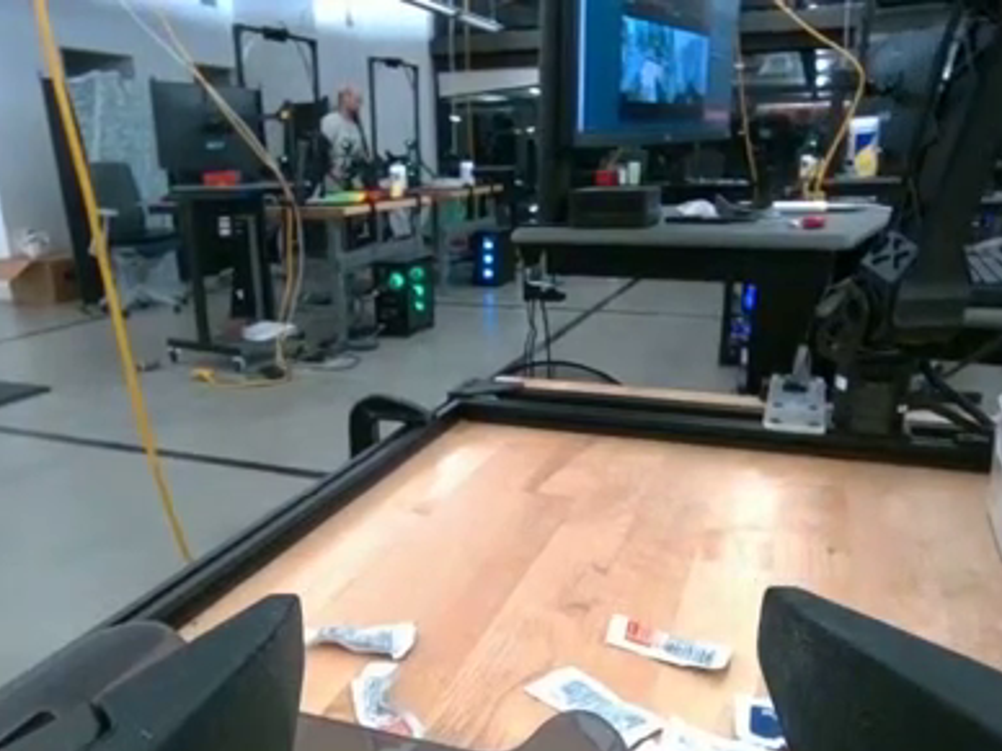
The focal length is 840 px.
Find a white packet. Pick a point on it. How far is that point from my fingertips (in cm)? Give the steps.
Where the fingertips would meet: pixel (526, 619), depth ≈ 11.0 cm
White packet: pixel (572, 692), depth ≈ 39.6 cm
Forward = object depth - fingertip depth = 39.6 - 11.0 = 28.6 cm
Right of the fingertips ≈ 4.8 cm
Down from the fingertips ≈ 8.5 cm
Total distance = sqrt(forward^2 + right^2 + down^2) = sqrt(28.6^2 + 4.8^2 + 8.5^2) = 30.2 cm
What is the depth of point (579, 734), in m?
0.368
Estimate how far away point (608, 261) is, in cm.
117.6
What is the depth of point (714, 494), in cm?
62.9
